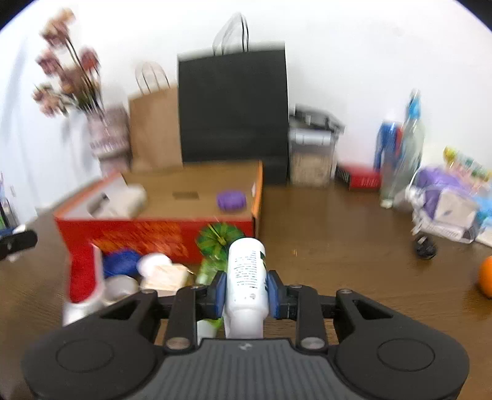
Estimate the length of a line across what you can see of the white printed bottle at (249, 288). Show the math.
Physical size ≈ 2.2 cm
Edges: (226, 288), (266, 288)
Size in pixels = 266 − 226 = 40 px
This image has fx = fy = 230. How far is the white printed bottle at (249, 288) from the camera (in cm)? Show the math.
Distance from the camera = focal length × physical size / size in pixels = 230 × 2.2 / 40 = 12.7 cm
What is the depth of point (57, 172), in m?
0.79
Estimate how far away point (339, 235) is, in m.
0.33
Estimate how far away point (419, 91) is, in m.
0.41
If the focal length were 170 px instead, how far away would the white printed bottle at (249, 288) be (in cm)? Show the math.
Distance from the camera = focal length × physical size / size in pixels = 170 × 2.2 / 40 = 9.4 cm
